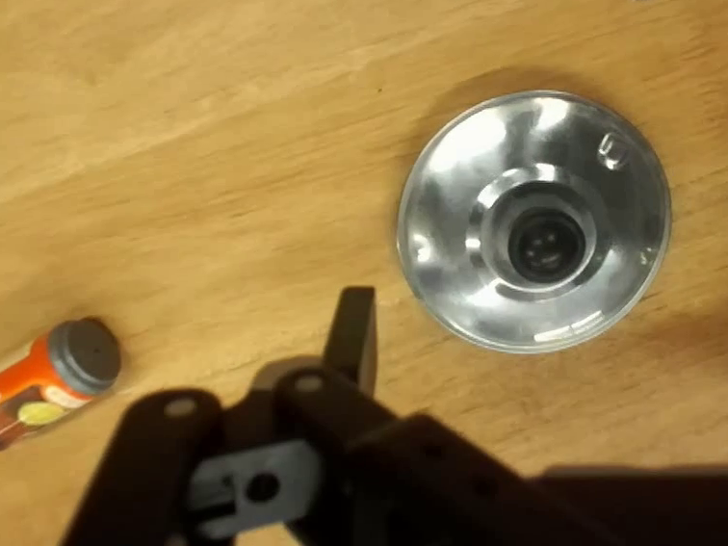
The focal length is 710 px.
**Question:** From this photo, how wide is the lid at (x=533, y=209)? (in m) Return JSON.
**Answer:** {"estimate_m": 0.093}

